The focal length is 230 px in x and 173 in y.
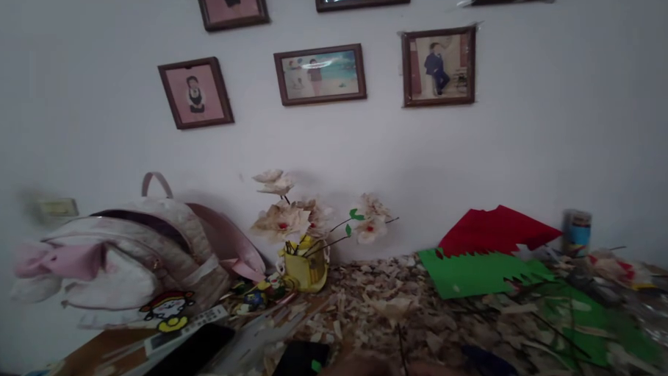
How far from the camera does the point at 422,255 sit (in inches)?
22.87

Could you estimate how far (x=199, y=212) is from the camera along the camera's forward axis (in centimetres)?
64.1

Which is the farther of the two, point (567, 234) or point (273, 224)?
point (567, 234)

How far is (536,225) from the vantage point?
21.85 inches

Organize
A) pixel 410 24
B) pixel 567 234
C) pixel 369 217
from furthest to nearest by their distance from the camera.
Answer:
pixel 567 234 > pixel 410 24 > pixel 369 217

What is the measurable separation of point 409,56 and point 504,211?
536 mm

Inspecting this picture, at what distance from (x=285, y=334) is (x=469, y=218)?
1.646 ft

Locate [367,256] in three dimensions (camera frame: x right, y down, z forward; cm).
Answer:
(9.6, 25.0, 65.5)

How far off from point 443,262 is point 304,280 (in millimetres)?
325

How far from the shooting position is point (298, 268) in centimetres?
54.5

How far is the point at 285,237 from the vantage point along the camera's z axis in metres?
0.321

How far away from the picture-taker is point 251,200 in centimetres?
64.9

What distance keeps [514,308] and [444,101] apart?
546mm

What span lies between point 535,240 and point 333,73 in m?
0.738

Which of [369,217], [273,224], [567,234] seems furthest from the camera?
[567,234]

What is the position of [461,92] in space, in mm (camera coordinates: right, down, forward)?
(283, -281, 465)

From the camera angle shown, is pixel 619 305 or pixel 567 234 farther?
pixel 567 234

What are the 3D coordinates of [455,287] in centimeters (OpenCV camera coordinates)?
(24.8, 26.4, 47.3)

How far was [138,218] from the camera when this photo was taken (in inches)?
23.22

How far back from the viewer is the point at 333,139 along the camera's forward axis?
551mm

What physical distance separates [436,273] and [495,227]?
22.3cm

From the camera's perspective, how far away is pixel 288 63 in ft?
1.659
